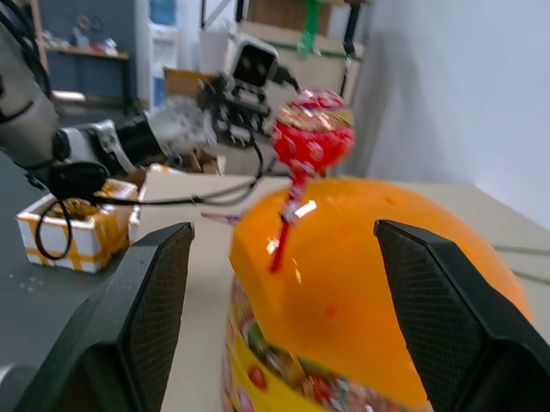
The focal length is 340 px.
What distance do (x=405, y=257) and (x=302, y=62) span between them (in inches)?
39.79

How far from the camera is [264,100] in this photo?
0.348m

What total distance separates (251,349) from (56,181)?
30.0 cm

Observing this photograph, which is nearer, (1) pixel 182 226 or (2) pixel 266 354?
(1) pixel 182 226

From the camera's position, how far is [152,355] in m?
0.067

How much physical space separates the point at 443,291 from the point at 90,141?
0.388m

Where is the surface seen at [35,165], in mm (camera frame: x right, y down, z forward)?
(-233, -41, 334)

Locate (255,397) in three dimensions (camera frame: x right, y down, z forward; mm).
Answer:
(-7, 101, 176)

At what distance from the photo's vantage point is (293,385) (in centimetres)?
15.1

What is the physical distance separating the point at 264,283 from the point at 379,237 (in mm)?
62

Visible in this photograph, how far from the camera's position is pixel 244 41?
303mm

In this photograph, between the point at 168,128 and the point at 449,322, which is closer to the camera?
the point at 449,322

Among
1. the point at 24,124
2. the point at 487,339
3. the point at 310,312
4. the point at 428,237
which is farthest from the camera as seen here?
the point at 24,124

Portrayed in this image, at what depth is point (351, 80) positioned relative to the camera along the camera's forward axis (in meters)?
1.052

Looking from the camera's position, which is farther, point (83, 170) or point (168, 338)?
point (83, 170)

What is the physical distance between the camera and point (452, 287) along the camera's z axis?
0.213 feet

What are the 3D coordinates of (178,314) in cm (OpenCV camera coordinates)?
(-2.3, 2.8, 8.6)

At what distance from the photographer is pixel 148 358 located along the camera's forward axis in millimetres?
65

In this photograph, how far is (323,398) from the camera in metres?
0.143

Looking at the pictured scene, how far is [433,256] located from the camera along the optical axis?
73mm

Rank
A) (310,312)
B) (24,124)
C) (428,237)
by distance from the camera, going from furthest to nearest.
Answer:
(24,124), (310,312), (428,237)

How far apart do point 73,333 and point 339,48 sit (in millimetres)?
1078
